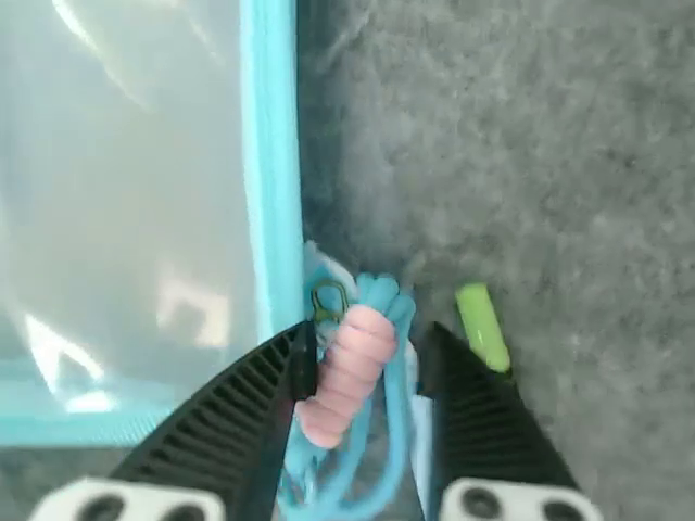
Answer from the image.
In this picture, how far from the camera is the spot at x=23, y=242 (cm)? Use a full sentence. The spot at x=23, y=242 sits 15.2 cm from the camera.
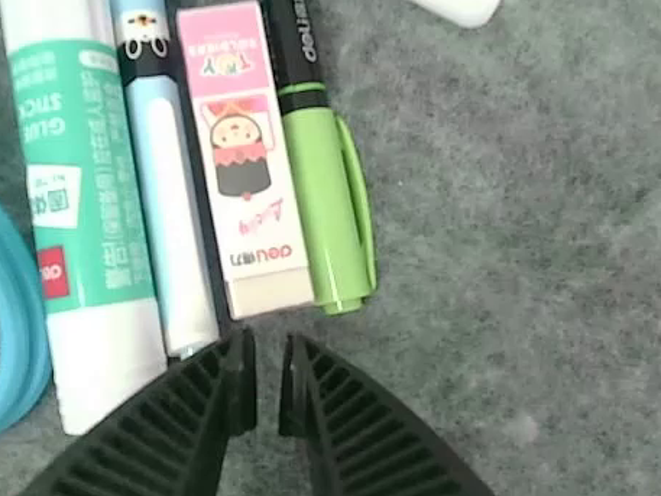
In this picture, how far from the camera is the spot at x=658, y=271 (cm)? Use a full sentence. The spot at x=658, y=271 sits 14.9 cm from the camera.
